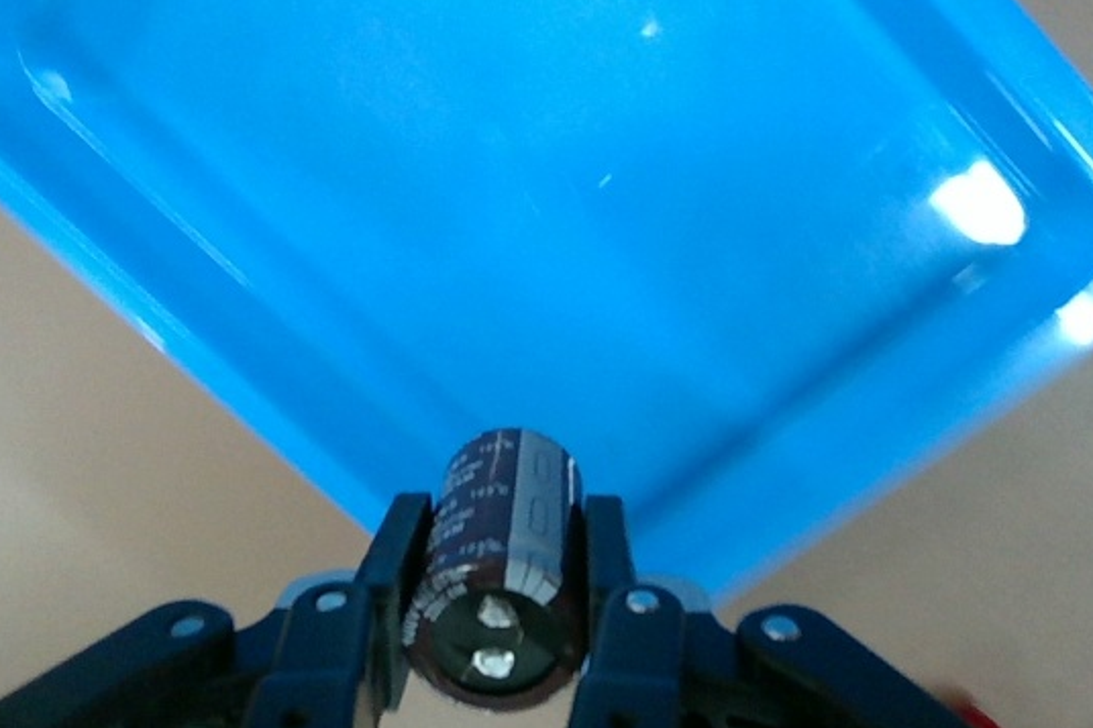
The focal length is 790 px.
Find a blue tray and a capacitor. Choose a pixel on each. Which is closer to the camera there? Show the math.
Blue tray: pixel (582, 107), depth ≈ 25.8 cm
Capacitor: pixel (496, 612), depth ≈ 12.3 cm
Depths: 12.3 < 25.8
Closer: capacitor
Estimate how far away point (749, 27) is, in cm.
24.3
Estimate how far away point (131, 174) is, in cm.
28.7
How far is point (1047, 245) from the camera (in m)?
0.241
